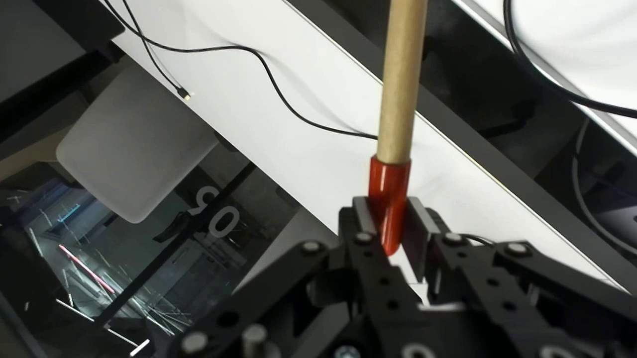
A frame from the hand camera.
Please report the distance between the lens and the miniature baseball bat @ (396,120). Its depth is about 15.3 cm.
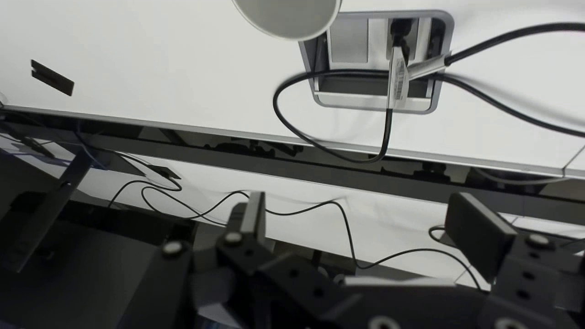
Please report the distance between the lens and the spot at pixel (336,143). Its depth is about 57.4 cm.
